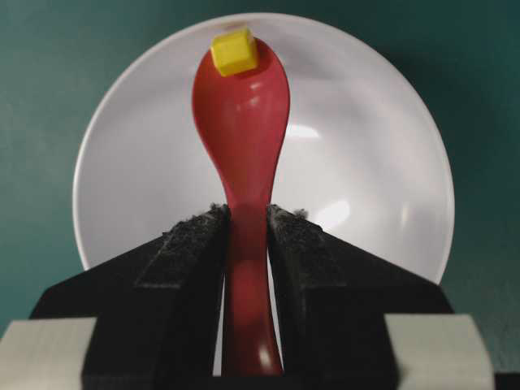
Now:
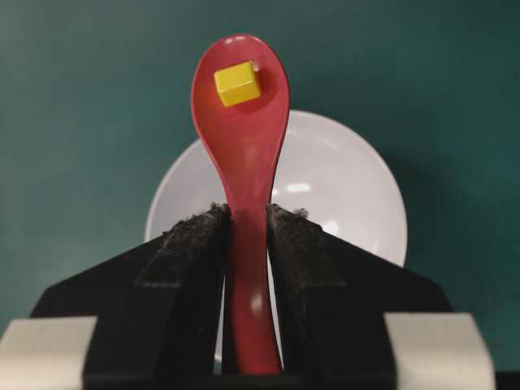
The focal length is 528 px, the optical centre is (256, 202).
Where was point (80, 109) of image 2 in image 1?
out of view
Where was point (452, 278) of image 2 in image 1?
[479, 239]
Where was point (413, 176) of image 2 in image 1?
[445, 96]
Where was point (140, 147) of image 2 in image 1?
[58, 28]
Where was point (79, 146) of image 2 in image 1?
out of view
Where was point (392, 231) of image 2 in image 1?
[421, 211]
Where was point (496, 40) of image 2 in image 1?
out of view
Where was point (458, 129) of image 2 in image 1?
[517, 27]
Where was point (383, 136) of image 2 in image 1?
[408, 32]
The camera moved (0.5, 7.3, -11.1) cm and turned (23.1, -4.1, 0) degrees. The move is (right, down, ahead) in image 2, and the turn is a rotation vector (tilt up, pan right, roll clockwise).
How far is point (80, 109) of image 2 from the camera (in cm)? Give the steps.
Match in image 1: out of view, so can't triangulate
Depth by eye ≈ 45.6 cm
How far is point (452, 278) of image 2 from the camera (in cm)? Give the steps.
Match in image 1: (479, 239)
Lens distortion: small
With the camera's turn undone = (479, 239) rotated by (-23.1, 4.1, 0) degrees = (557, 478)
Disparity in y = 478 - 278 = 200 px
Pixels from centre = 478 - 202 = 276 px
Depth = (focal length × move down - pixels from centre × move ahead) / disparity = (528 × 7.3 - 276 × (-11.1)) / 200 = (3854.4 - (-3063.6)) / 200 = 6918 / 200 = 34.6 cm
